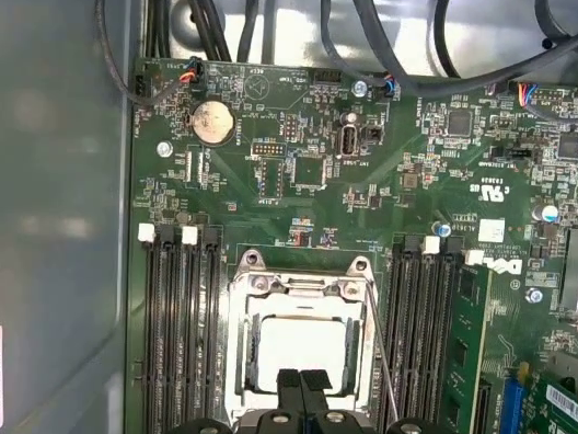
Report the depth value at the seated cpu at (299, 341). Answer in centimeters. -> 22 cm.
What's the distance to point (311, 112) from the camera position, in centimeters? -> 22 cm.
How far away from the viewer does point (200, 358) sit, in centimeters? -> 22 cm.
which of point (300, 412) and point (227, 40) does the camera see from farther away -> Point (227, 40).
